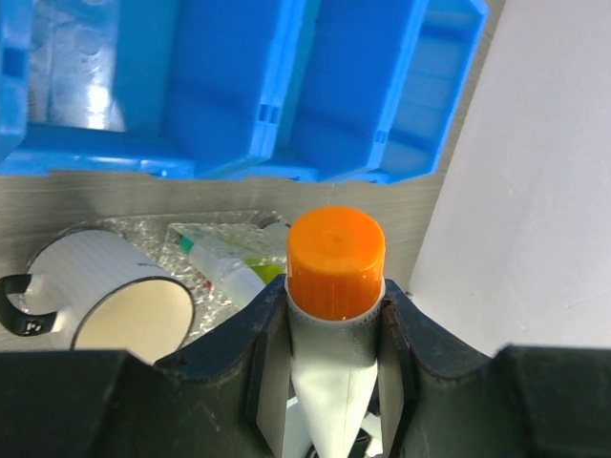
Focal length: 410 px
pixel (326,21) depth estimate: 0.425 meters
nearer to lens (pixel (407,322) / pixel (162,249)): pixel (407,322)
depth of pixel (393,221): 0.748 meters
